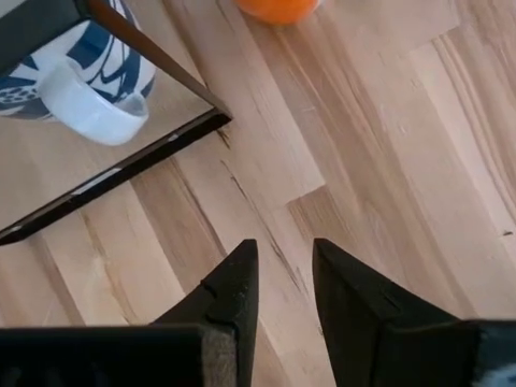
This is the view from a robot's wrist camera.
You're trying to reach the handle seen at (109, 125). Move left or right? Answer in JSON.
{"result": "left"}
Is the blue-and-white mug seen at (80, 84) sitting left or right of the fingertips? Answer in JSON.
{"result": "left"}
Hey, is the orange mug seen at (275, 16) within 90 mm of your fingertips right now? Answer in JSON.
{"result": false}
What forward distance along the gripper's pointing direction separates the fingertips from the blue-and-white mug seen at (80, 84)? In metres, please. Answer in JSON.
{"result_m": 0.032}
